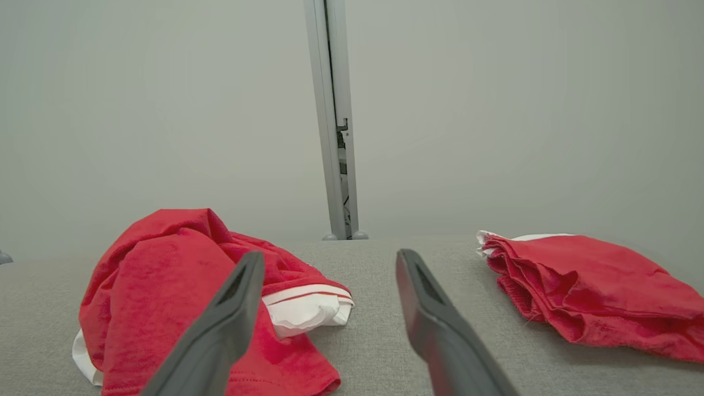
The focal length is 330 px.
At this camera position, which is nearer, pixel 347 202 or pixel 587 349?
pixel 587 349

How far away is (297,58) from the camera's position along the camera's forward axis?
64.8 centimetres

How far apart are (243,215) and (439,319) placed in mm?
747

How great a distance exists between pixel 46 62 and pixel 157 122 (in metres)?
0.277

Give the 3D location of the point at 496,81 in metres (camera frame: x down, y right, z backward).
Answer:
(-0.222, 0.274, -0.654)

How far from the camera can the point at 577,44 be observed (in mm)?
623

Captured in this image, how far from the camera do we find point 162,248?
0.239 meters

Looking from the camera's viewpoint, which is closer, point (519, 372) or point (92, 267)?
point (519, 372)

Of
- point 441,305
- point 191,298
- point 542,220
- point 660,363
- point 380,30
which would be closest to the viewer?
point 441,305

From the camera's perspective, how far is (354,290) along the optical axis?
0.344m

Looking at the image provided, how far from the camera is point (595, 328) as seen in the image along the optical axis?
0.772 feet

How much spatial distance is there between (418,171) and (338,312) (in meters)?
0.506

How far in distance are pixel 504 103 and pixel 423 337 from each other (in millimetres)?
683

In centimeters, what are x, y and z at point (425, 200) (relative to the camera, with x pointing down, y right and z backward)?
(0.8, 16.0, -74.9)

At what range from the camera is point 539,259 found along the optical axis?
0.296 m

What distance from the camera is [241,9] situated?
2.031 ft

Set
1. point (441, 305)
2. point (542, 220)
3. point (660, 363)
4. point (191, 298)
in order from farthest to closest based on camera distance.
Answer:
point (542, 220), point (660, 363), point (191, 298), point (441, 305)

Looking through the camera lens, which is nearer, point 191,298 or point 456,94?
point 191,298

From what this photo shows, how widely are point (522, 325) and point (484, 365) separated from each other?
258 mm

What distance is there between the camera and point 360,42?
643 mm

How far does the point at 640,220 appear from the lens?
731 millimetres

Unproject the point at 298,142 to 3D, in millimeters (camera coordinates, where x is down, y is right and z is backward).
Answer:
(-119, -118, -706)

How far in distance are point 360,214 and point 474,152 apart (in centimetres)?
27.5
